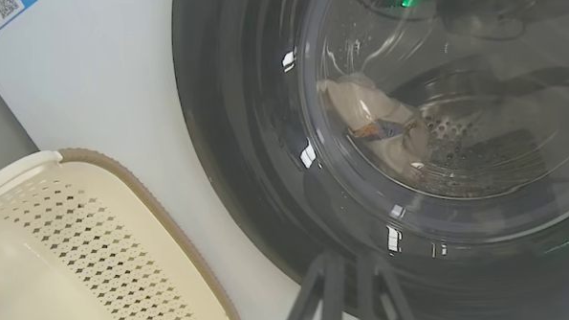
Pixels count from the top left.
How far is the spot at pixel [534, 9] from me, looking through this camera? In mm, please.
About 360 millimetres from the camera.

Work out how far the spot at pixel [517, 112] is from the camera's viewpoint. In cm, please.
It's roughly 39 centimetres from the lens.

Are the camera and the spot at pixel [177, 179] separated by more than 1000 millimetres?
no

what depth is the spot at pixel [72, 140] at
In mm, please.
Its depth is about 529 millimetres.

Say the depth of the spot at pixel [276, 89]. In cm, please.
Close to 42 centimetres.

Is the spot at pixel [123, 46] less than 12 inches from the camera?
no

